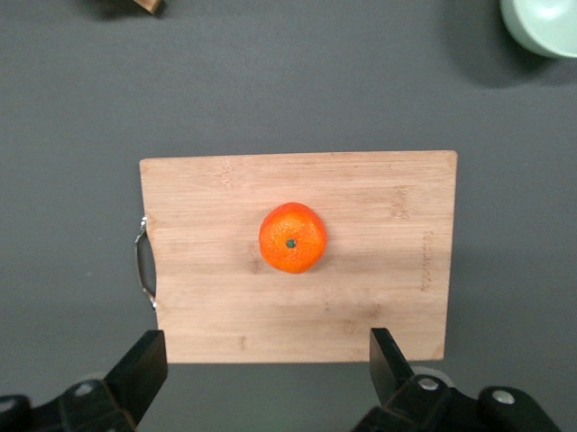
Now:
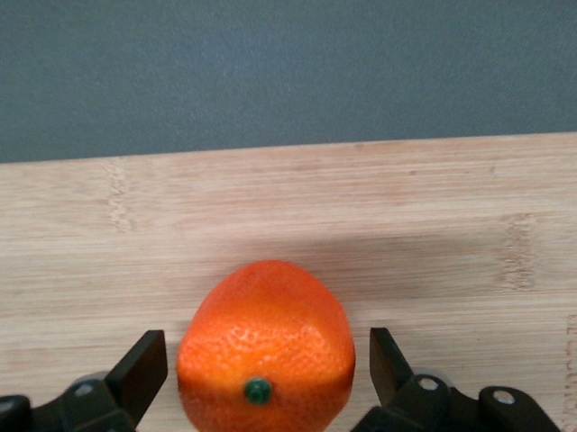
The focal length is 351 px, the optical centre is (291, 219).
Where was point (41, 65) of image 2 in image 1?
[191, 113]
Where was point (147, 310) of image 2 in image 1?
[236, 225]
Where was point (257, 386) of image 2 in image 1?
[290, 241]
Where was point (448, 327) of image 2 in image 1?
[370, 235]
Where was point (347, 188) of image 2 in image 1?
[327, 172]
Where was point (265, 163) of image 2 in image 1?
[292, 160]
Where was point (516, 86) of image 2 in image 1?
[404, 129]
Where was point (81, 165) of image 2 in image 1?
[210, 159]
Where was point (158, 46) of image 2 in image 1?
[244, 106]
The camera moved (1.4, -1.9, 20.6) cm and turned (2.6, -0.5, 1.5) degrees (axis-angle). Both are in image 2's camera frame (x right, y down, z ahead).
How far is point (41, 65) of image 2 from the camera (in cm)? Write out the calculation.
Same point in image 1: (191, 113)
Lens distortion: small
With the camera's turn undone = (191, 113) rotated by (-2.6, 0.5, -1.5) degrees = (193, 133)
Disparity in x = 193 − 41 = 152 px
Pixels from centre = 193 − 291 = -98 px
Depth = (focal length × move right − pixels from centre × move ahead) ÷ disparity = (351 × 1.4 − (-98) × 20.6) ÷ 152 = (491.4 − (-2018.8)) ÷ 152 = 2510.2 ÷ 152 = 16.5 cm
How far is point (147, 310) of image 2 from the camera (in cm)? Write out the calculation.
Same point in image 1: (236, 225)
Lens distortion: small
With the camera's turn undone = (236, 225) rotated by (-2.6, 0.5, -1.5) degrees = (239, 242)
Disparity in x = 239 − 147 = 92 px
Pixels from centre = 239 − 291 = -52 px
Depth = (focal length × move right − pixels from centre × move ahead) ÷ disparity = (351 × 1.4 − (-52) × 20.6) ÷ 92 = (491.4 − (-1071.2)) ÷ 92 = 1562.6 ÷ 92 = 17.0 cm
